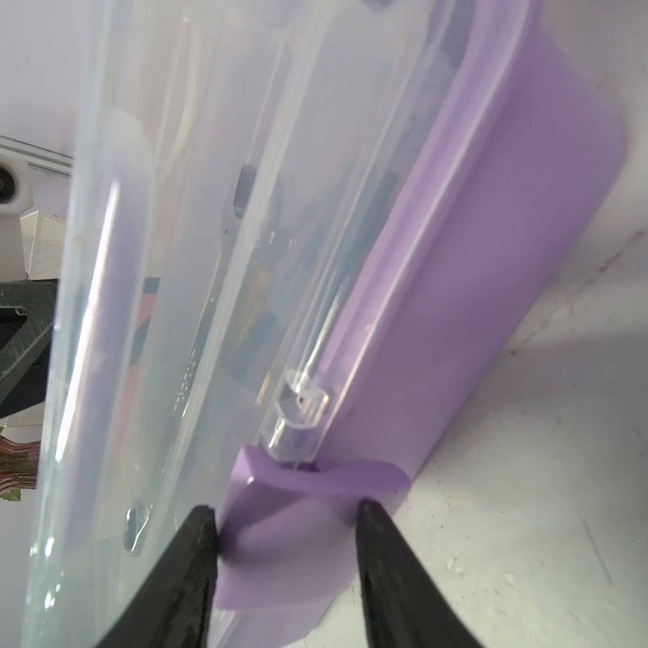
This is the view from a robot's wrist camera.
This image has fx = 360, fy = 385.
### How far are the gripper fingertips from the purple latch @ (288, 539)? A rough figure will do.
4 mm

